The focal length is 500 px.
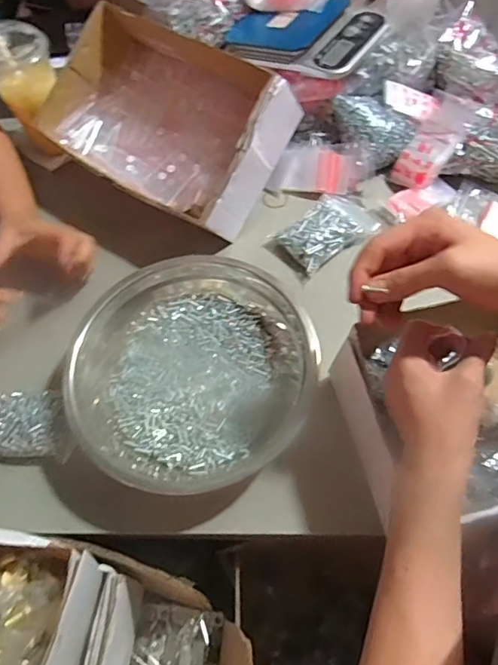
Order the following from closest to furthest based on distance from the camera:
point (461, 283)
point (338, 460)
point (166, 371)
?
point (461, 283) → point (338, 460) → point (166, 371)

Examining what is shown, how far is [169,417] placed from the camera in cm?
53.2

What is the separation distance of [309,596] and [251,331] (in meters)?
0.384

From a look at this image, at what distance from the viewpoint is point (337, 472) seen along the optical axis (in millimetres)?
511

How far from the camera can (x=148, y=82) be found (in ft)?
2.250

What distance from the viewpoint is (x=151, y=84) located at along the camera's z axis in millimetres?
683

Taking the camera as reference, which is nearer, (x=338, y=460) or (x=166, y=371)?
(x=338, y=460)

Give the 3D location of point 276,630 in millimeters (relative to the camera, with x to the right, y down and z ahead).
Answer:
(39, 399, 697)

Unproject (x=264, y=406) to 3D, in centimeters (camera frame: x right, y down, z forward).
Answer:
(1.8, 7.6, 53.6)

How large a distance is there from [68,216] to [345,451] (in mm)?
506

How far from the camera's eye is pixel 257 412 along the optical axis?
1.747 ft

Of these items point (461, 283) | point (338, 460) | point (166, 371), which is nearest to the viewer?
point (461, 283)

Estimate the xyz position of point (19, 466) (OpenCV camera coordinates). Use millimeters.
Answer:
(-238, 137, 537)

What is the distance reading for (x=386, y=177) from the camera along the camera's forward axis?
2.235ft

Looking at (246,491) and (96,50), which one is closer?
(246,491)

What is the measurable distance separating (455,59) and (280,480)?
1.949 ft

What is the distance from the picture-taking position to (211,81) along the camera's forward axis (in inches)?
25.54

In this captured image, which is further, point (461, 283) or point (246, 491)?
point (246, 491)

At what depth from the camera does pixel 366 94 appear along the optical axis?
65.9 centimetres

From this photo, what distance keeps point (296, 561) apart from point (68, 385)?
0.416 m

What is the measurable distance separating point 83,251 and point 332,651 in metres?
0.586

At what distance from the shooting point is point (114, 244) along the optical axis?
72.0cm

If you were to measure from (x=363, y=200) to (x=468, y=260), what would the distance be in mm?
349
